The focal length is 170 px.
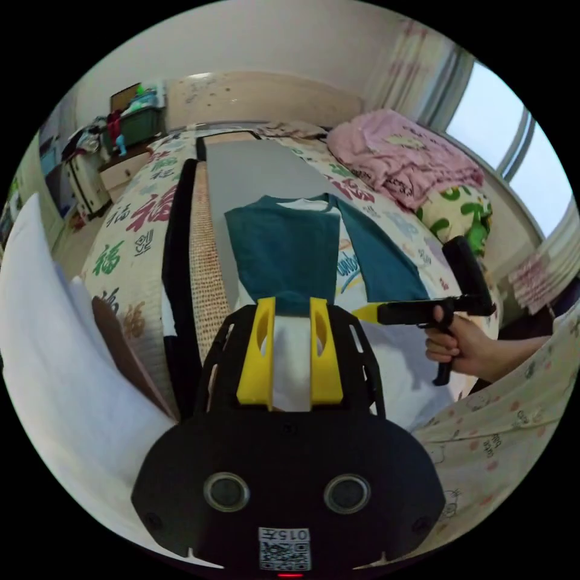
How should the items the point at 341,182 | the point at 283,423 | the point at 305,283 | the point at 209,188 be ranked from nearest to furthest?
the point at 283,423 → the point at 305,283 → the point at 209,188 → the point at 341,182

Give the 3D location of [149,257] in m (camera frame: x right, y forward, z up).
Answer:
(-0.367, 0.341, 0.100)

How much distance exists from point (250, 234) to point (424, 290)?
0.549 meters

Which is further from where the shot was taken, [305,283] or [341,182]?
[341,182]

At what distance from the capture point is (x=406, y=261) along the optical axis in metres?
0.490

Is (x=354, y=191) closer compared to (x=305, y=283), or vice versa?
(x=305, y=283)

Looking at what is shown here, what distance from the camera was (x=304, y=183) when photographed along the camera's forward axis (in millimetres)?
636

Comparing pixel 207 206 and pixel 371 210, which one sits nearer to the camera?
pixel 207 206

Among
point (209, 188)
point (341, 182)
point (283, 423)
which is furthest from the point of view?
point (341, 182)

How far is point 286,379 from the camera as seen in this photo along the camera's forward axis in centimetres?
26.7

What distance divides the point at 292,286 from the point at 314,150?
130.8 cm

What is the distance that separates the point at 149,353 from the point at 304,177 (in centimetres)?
84.4

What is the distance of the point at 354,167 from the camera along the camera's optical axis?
860mm

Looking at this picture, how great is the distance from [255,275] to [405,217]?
842 millimetres

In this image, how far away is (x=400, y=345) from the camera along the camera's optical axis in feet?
1.118

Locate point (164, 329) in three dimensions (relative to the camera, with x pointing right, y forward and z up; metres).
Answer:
(-0.249, 0.275, -0.066)

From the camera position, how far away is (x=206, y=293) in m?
0.330

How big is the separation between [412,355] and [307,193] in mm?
645

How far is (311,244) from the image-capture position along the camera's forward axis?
43.1 cm

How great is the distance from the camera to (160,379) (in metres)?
0.236

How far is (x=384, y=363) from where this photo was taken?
1.021 ft

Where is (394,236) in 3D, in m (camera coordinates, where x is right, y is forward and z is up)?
(0.412, 0.578, 0.236)

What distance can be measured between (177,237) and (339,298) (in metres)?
0.439
